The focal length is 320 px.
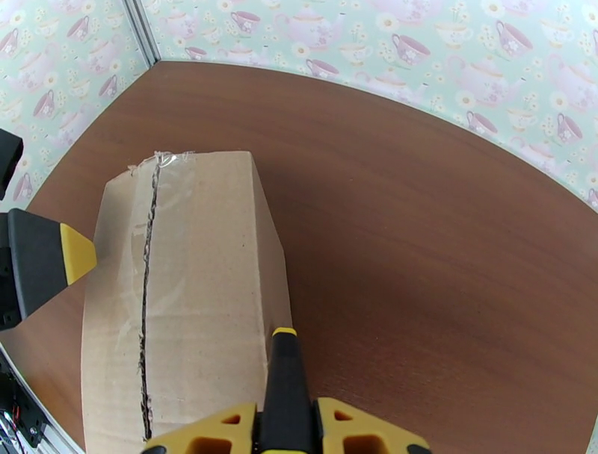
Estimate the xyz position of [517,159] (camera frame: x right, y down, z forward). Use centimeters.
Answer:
(39.9, -15.9, 41.6)

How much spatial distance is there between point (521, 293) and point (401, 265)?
0.591 feet

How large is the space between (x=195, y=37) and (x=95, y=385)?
714mm

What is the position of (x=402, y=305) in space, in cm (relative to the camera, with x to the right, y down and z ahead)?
(12.5, 6.0, 33.0)

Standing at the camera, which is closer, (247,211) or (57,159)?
(247,211)

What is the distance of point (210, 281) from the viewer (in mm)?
175

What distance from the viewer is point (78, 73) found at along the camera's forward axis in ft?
1.605

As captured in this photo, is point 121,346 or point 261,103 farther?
point 261,103

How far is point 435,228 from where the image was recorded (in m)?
0.368

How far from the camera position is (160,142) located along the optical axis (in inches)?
18.58

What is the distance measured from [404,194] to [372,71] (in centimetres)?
27.0

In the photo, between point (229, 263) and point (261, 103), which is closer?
point (229, 263)

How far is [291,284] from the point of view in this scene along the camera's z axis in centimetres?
35.0

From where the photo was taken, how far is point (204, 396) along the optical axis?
0.147 m

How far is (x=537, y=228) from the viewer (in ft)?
1.173

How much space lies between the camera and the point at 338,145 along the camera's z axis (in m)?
0.438

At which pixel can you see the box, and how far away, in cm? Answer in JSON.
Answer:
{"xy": [205, 276], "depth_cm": 17.6}

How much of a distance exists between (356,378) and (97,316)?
0.247m
